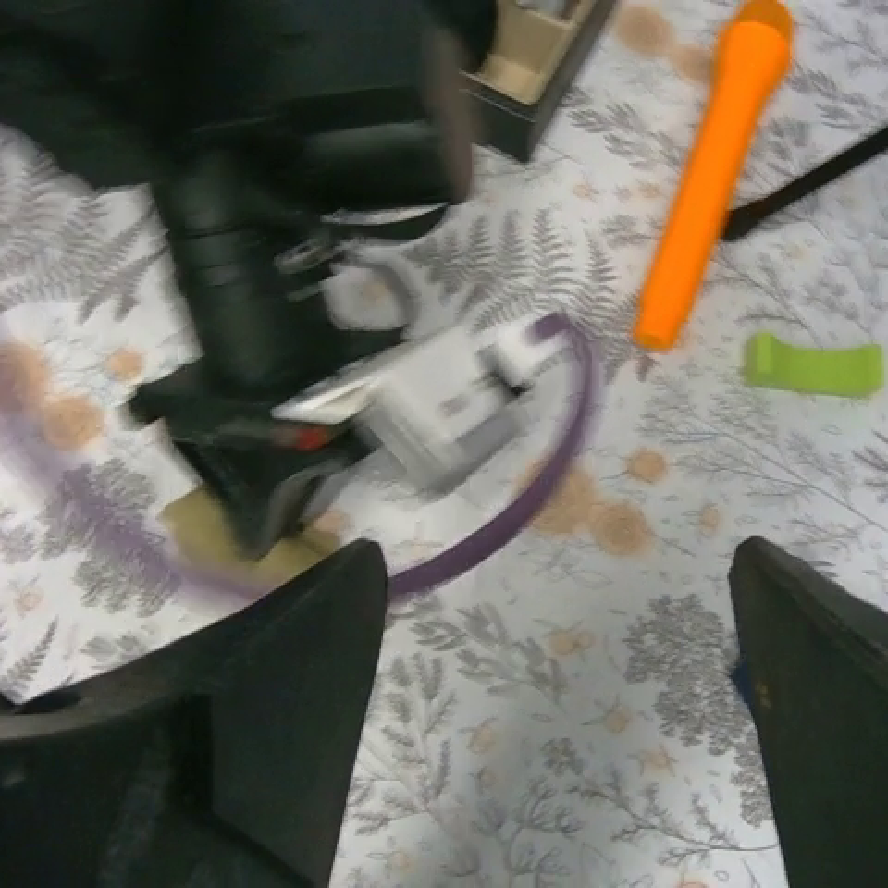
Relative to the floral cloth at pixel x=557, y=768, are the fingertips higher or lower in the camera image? higher
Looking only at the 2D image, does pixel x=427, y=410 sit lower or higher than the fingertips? higher
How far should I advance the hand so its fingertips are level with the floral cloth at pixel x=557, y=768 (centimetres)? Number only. 5.4
